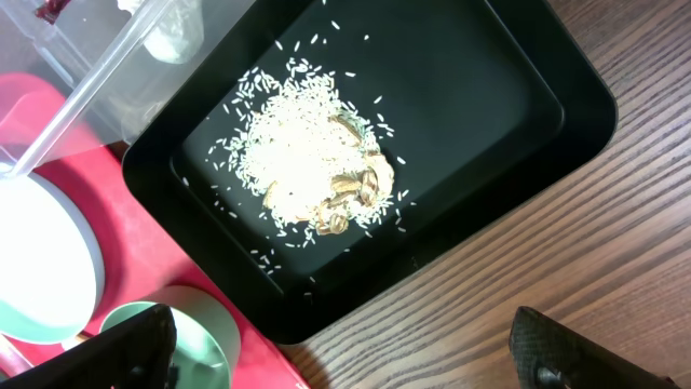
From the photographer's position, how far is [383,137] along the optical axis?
0.798 ft

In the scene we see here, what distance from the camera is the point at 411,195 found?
25.2 centimetres

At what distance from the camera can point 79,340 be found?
35.7 centimetres

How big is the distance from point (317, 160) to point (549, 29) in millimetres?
156

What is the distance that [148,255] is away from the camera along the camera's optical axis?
1.026ft

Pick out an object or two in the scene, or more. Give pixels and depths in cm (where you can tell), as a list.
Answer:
- black tray (518, 97): 22.2 cm
- green bowl (181, 327)

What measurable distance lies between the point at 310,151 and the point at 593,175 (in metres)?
0.190

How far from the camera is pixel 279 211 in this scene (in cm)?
27.3

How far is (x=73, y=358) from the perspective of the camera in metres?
0.063

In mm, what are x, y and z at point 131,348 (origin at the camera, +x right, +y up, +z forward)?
(-46, -34, 76)

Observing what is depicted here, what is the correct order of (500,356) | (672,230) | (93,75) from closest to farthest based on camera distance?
(93,75) < (672,230) < (500,356)

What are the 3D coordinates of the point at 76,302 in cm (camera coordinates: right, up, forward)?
(-26.3, -10.7, 34.2)

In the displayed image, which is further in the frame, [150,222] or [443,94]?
[150,222]

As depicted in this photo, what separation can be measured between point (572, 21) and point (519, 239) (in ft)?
0.465

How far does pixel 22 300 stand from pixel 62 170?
163 mm

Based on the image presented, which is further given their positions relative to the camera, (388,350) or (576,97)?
(388,350)

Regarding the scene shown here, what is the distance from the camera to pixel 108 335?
72mm

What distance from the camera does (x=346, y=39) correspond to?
0.229 meters
